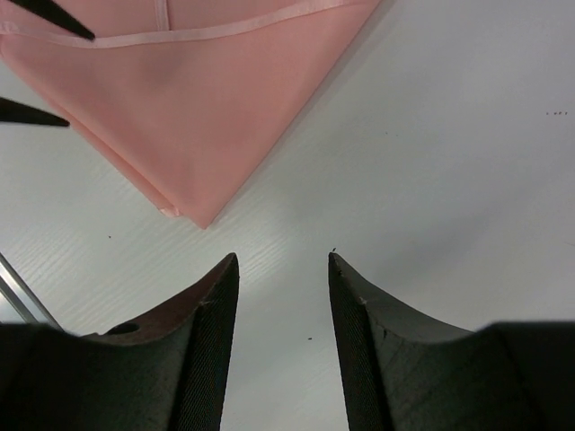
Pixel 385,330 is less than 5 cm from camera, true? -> No
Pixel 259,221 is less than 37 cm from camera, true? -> Yes
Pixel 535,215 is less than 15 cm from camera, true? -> No
